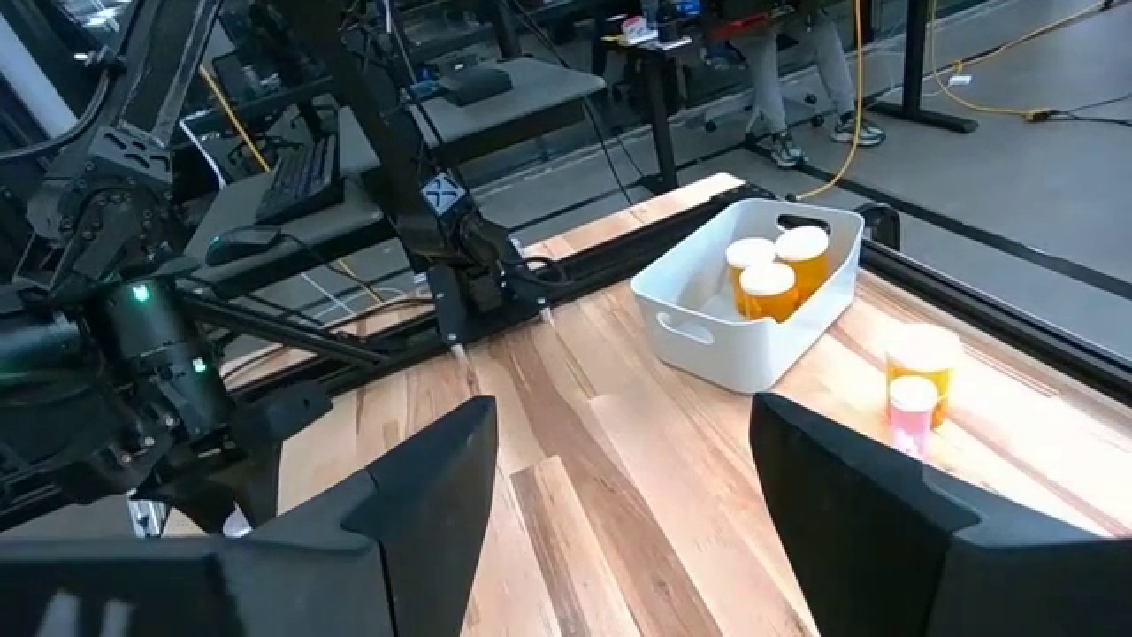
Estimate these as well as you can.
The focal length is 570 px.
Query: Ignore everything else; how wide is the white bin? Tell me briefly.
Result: Just about 8.7 inches.
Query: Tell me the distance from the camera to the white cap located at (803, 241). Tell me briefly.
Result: Roughly 20.6 inches.
